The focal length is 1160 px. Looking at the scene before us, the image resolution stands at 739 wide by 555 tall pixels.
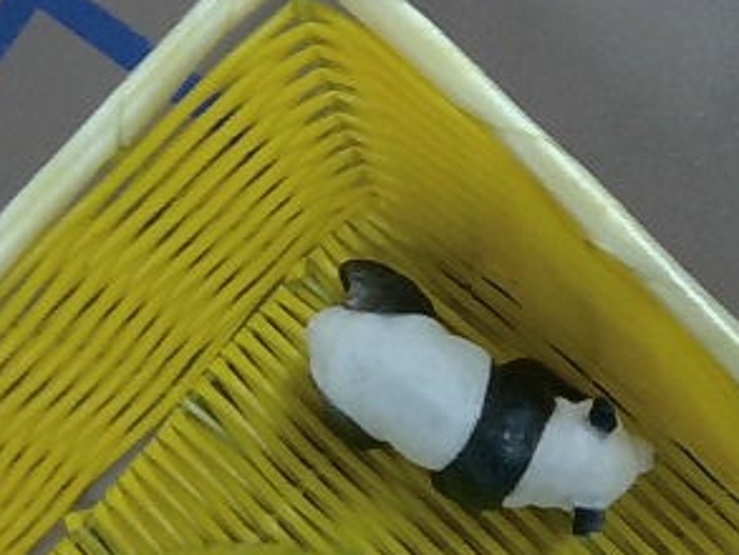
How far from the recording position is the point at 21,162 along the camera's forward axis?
1.070 feet

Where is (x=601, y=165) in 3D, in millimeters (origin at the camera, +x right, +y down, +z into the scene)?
(60, -29, 298)

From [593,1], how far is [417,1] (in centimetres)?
4.7

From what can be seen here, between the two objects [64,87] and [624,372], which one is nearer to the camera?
[624,372]

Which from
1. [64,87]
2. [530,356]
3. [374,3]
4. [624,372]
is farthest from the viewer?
[64,87]

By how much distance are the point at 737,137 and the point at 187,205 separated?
0.139 meters

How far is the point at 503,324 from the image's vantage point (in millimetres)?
294

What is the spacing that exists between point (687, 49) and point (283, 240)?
0.116 metres

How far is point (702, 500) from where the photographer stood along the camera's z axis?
0.279 meters

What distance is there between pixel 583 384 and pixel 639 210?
4.8 centimetres

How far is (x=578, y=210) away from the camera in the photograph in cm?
23.2

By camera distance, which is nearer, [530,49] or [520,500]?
[520,500]

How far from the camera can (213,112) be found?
0.857 ft

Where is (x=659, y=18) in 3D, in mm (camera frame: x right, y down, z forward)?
(76, -68, 299)

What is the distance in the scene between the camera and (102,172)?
25.5 cm

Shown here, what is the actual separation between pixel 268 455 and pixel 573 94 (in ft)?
0.401

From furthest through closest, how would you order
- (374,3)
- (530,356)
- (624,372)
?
(530,356) > (624,372) > (374,3)

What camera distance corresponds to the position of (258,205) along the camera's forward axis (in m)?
0.283

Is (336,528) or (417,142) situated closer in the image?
(417,142)

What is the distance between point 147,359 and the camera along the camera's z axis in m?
0.294

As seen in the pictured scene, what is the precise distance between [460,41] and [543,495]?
4.90 inches

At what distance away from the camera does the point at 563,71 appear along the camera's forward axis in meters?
0.302

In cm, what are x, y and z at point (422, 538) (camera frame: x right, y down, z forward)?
(1.3, 6.6, 29.3)
